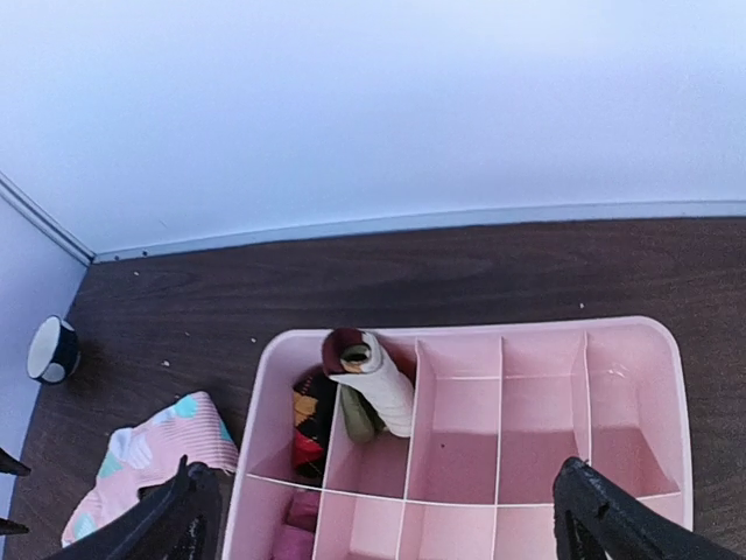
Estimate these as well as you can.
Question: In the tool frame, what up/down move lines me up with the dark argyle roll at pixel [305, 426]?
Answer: down by 149 millimeters

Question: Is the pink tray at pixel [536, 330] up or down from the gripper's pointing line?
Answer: down

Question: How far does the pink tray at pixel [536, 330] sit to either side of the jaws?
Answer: right by 103 millimeters

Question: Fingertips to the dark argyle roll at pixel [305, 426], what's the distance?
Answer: 234 millimeters

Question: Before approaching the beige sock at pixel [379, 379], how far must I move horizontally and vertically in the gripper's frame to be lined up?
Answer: left by 2 millimeters and down by 80 millimeters

